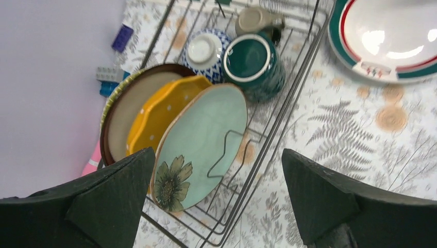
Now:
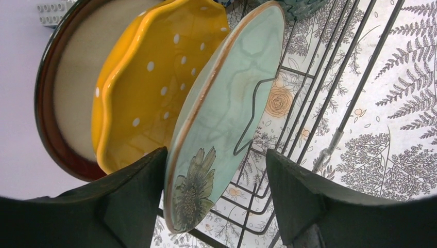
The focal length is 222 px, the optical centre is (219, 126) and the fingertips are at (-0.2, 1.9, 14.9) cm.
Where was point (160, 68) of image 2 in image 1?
[173, 110]
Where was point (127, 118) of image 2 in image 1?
[148, 133]
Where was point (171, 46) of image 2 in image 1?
[182, 100]
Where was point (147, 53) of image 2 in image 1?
[169, 100]
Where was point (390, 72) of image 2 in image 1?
[314, 141]
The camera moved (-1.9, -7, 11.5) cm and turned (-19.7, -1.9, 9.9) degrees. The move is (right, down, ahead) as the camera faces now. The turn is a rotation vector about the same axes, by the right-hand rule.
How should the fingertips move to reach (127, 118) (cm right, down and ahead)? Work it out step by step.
Match in image 1: (148, 133)
Lens distortion: small
Without the rotation = (148, 133) rotated by (19.7, 1.9, -9.9) degrees = (149, 67)
Parallax in y = 67 - 118 = -51 px
Pixels from centre = 67 - 126 = -59 px
Depth = (focal length * move down - pixels from centre * move ahead) / parallax = (222 * (-7) - (-59) * 11.5) / (-51) = (-1554 - (-678.5)) / (-51) = -875.5 / (-51) = 17.2 cm
Right of the camera = (x - centre x) * depth / focal length = (127 - 219) * 17.2 / 222 = -7.1 cm
Down from the camera = (y - centre y) * depth / focal length = (118 - 126) * 17.2 / 222 = -0.6 cm
Offset = (right, down, depth) - fingertips = (-7.1, -0.6, 17.2) - (-0.2, 1.9, 14.9) = (-6.9, -2.5, 2.3) cm
Would the fingertips close on that exact spot? no
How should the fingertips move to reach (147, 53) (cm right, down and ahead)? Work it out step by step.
Match in image 1: (169, 100)
Lens distortion: small
Without the rotation = (169, 100) rotated by (19.7, 1.9, -9.9) degrees = (161, 27)
Parallax in y = 27 - 53 = -26 px
Pixels from centre = 27 - 126 = -99 px
Depth = (focal length * move down - pixels from centre * move ahead) / parallax = (222 * (-7) - (-99) * 11.5) / (-26) = (-1554 - (-1138.5)) / (-26) = -415.5 / (-26) = 16.0 cm
Right of the camera = (x - centre x) * depth / focal length = (147 - 219) * 16.0 / 222 = -5.2 cm
Down from the camera = (y - centre y) * depth / focal length = (53 - 126) * 16.0 / 222 = -5.3 cm
Offset = (right, down, depth) - fingertips = (-5.2, -5.3, 16.0) - (-0.2, 1.9, 14.9) = (-5.0, -7.2, 1.1) cm
Would the fingertips close on that exact spot? no
